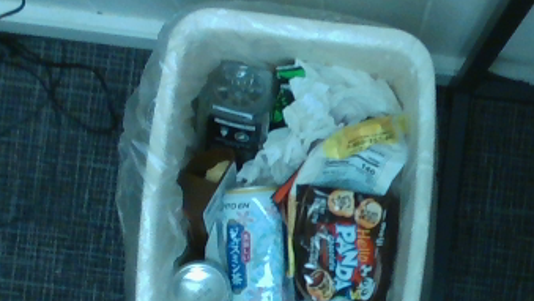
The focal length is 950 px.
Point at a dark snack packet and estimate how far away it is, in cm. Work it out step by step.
Position in the image: (344, 230)
Endpoints: (336, 295), (349, 190)
Apparent span = √((349 - 336)² + (295 - 190)²) = 106 px
Real span ≈ 9.0 cm
Depth = focal length · real span / apparent span = 950 · 9.0 / 106 = 80.7 cm
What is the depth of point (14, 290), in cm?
117.0
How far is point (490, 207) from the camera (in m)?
1.148
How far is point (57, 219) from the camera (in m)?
1.172
